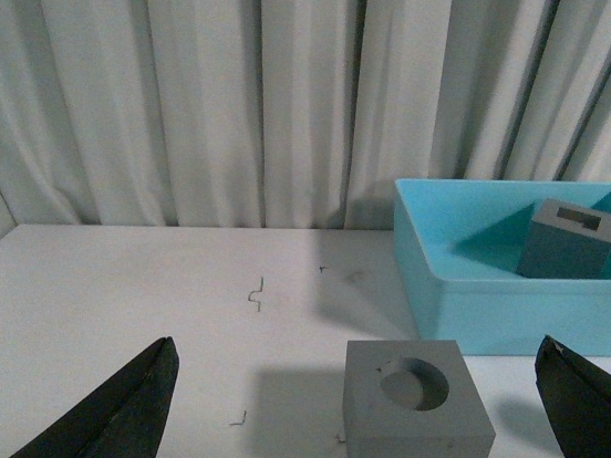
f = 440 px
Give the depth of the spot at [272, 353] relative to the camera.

45.2 centimeters

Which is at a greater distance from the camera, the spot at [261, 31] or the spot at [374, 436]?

the spot at [261, 31]

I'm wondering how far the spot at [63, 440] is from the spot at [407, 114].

56.0 centimeters

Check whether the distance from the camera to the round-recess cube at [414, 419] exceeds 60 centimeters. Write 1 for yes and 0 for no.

0

